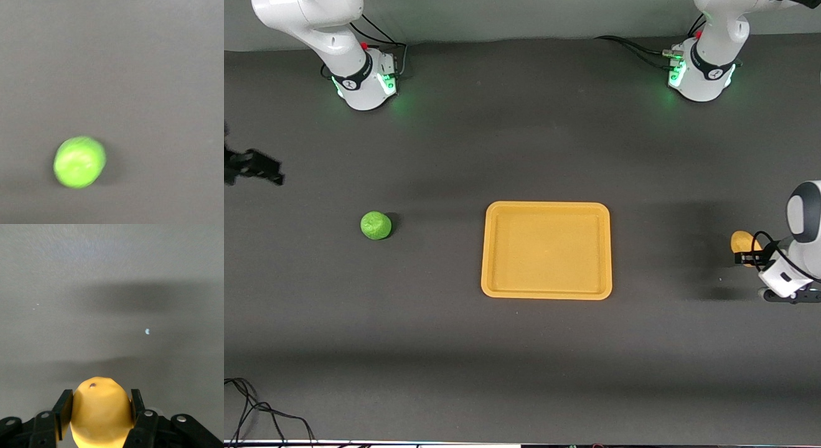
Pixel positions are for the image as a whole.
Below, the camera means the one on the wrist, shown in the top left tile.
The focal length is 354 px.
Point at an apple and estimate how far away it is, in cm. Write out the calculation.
Position in the image: (79, 161)
Opposite edges: (70, 188), (88, 136)
Size in the image = √((88 - 70)² + (188 - 136)²) = 55 px
Real size ≈ 8.3 cm
Depth = focal length × real size / size in the image = 354 × 8.3 / 55 = 53.4 cm
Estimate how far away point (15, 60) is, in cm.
53.2
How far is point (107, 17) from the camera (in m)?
0.515
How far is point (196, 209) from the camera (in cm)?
58.2
